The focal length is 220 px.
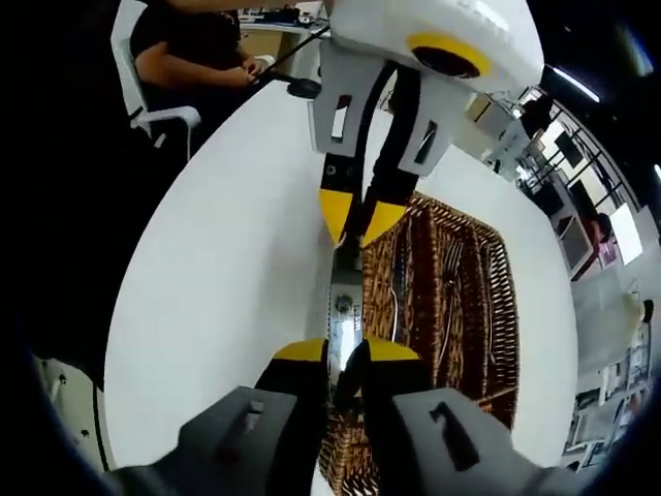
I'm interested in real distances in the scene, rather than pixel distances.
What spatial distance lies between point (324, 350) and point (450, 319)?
21.6cm

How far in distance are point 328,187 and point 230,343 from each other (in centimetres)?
16.0

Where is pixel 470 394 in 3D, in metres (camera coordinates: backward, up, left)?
(-0.177, -0.183, -0.152)

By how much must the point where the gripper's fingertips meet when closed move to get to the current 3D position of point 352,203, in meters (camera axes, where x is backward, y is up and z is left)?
(-0.008, 0.079, 0.005)

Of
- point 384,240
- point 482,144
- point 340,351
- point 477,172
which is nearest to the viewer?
point 340,351

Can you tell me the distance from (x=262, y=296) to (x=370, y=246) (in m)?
0.137

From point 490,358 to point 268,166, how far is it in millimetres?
417

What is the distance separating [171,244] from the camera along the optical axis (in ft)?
0.603

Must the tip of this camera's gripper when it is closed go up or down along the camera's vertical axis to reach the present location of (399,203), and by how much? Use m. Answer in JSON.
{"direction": "up", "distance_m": 0.080}

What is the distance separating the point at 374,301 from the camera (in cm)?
23.0

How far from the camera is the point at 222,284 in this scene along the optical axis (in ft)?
0.609

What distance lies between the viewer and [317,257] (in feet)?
0.784

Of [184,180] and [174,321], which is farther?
[184,180]

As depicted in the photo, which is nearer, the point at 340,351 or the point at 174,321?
the point at 340,351

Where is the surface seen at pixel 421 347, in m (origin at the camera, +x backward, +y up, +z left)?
(-0.196, -0.111, -0.082)

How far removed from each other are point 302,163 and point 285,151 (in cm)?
3.5

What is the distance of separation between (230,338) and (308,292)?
91mm

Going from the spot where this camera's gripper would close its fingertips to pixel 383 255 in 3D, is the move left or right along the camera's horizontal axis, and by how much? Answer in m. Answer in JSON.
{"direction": "right", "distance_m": 0.039}

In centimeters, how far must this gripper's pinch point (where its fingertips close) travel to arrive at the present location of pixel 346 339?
2.2

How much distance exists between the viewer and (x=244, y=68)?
48.0 centimetres

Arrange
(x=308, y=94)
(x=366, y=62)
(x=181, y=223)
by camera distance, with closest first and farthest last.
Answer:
(x=366, y=62)
(x=181, y=223)
(x=308, y=94)

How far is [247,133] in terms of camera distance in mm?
298

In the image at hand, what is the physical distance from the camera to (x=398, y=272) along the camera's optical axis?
25.6cm

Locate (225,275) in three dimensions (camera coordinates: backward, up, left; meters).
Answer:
(-0.191, -0.035, 0.115)

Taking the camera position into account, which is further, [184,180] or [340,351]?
[184,180]

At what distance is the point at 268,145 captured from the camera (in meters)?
0.297

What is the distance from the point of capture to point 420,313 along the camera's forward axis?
219 millimetres
